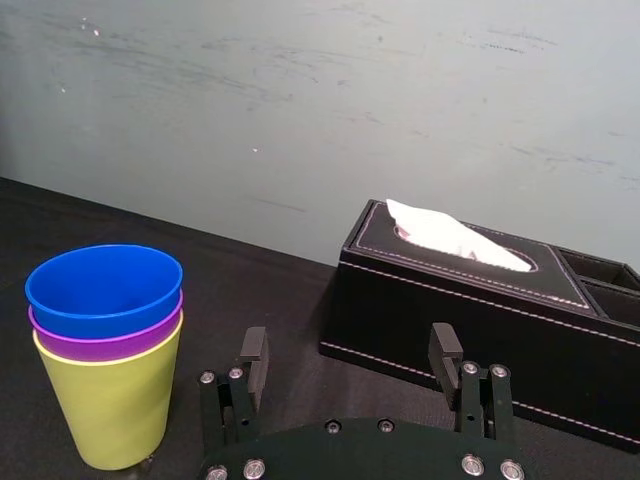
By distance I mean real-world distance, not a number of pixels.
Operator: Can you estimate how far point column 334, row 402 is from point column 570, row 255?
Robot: around 250 mm
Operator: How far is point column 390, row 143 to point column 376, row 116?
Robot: around 47 mm
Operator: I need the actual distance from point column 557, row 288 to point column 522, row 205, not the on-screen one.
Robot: around 379 mm
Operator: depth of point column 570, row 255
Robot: around 352 mm
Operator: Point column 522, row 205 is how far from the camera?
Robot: around 611 mm
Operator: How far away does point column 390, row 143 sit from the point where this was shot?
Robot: around 627 mm
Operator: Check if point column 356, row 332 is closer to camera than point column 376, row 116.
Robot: yes
